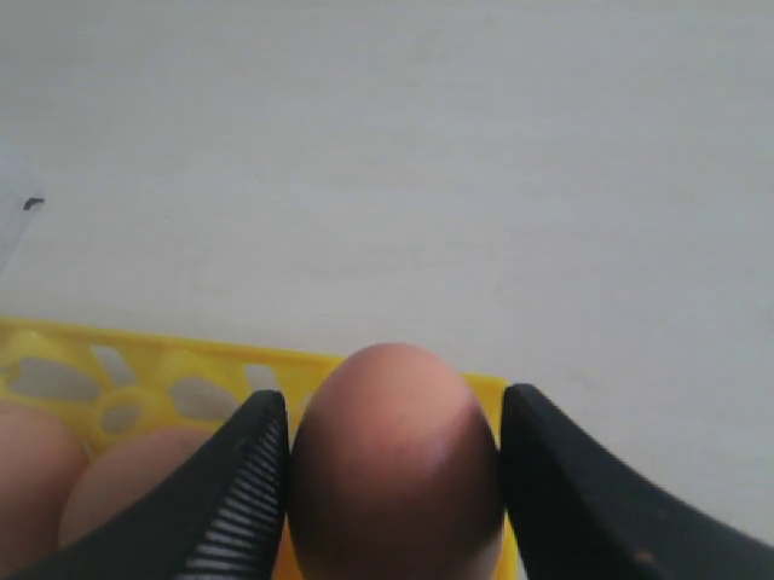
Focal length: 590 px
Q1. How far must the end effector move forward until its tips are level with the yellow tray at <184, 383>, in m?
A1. Roughly 0.046 m ahead of the tips.

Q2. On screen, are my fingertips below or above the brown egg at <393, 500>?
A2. The fingertips appear above the brown egg at <393, 500> in the 2D image.

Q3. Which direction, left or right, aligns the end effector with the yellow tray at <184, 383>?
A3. That's left.

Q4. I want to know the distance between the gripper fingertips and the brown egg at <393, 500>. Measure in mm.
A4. About 27 mm straight-line.

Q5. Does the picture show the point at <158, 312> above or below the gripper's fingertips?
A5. In the picture, the point at <158, 312> is above the gripper's fingertips.

